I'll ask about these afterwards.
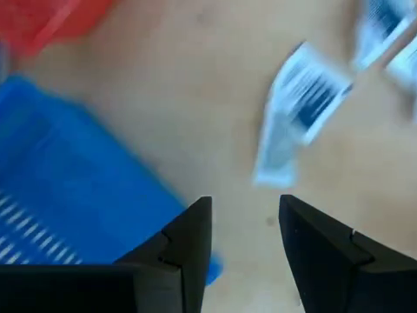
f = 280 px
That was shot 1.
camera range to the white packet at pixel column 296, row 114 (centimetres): 19.3
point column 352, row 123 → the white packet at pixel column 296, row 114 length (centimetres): 4.3
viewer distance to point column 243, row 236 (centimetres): 22.4
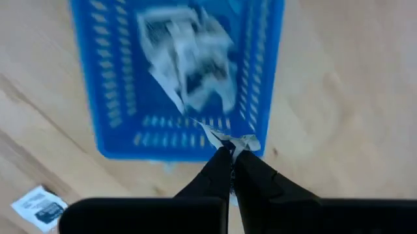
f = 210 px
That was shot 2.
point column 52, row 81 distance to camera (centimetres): 18.5
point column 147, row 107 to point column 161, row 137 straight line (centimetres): 4.1
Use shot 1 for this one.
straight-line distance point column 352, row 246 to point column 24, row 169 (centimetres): 22.2
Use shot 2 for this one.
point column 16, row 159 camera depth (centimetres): 21.4
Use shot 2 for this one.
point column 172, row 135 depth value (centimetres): 16.5
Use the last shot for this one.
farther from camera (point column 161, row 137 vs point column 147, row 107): point column 147, row 107
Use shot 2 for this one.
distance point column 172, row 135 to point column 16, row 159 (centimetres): 17.8
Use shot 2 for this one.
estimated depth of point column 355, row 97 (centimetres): 18.9
